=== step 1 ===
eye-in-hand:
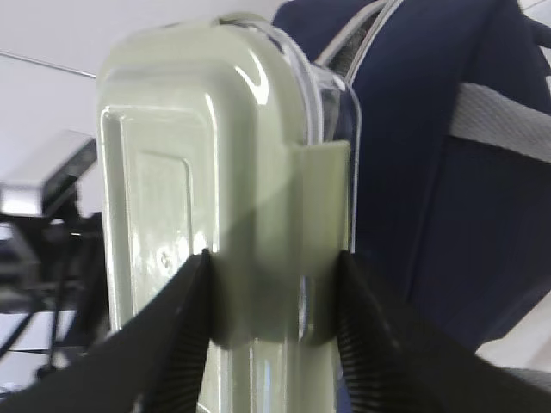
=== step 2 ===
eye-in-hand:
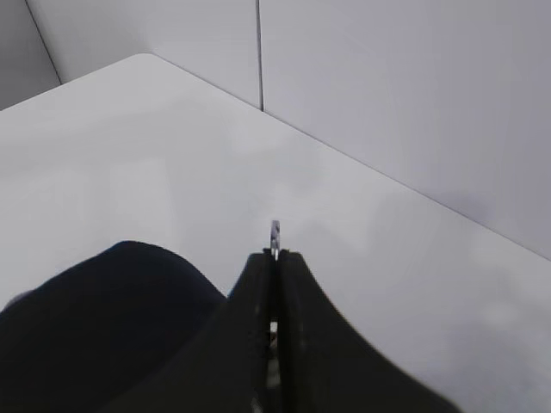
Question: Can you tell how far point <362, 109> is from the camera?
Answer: 44.5cm

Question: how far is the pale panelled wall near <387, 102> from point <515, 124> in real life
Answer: 11.6cm

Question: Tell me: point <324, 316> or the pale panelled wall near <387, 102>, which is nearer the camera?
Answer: Point <324, 316>

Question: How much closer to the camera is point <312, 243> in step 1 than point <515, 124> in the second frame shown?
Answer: 24.1cm

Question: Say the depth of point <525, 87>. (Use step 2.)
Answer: 32.1cm

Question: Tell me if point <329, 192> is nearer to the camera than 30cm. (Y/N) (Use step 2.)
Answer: N

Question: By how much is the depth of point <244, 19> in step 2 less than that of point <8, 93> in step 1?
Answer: 18.5cm

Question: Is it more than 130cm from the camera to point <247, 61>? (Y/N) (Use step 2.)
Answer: N

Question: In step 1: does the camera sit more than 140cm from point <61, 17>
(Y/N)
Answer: N

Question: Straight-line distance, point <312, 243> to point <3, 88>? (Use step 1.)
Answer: 75.0cm

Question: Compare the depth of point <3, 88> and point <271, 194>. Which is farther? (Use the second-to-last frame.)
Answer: Point <3, 88>

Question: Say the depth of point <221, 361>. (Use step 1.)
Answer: 11.1cm

